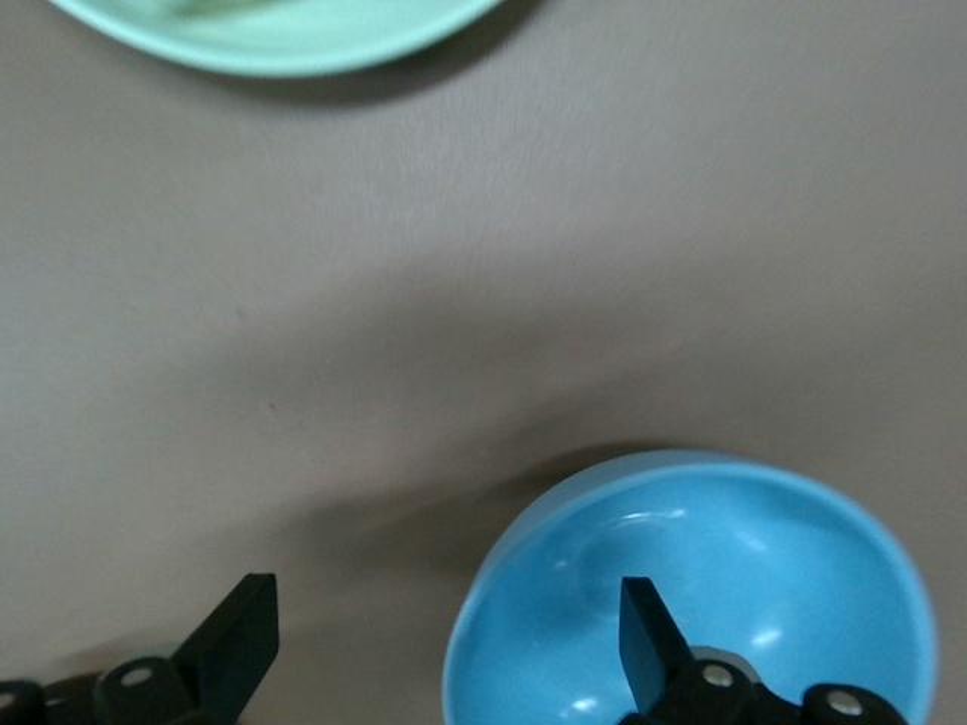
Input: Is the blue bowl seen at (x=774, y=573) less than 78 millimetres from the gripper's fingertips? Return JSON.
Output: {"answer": false}
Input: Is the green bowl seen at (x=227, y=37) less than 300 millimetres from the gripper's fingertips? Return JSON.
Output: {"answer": true}
